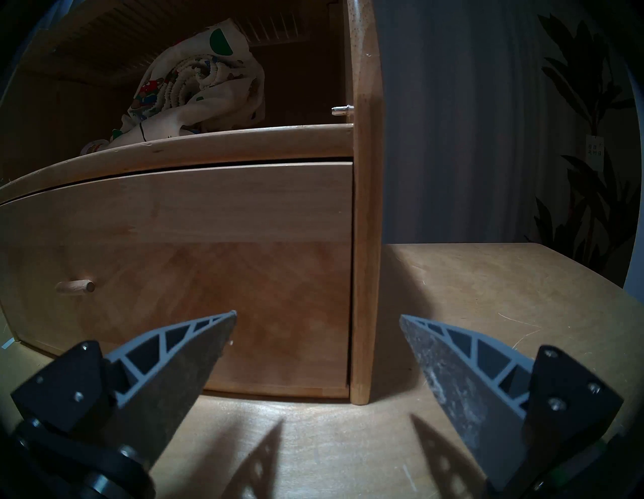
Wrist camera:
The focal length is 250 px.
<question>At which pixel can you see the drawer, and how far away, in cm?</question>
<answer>[209, 209], 12.1 cm</answer>
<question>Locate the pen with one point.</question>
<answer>The camera can't see the pen from here.</answer>
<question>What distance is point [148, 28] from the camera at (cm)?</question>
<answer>Point [148, 28] sits 21.1 cm from the camera.</answer>
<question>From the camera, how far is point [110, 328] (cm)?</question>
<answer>The distance from the camera to point [110, 328] comes out to 15.1 cm.</answer>
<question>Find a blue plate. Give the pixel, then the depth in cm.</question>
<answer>I can't see the blue plate here.</answer>
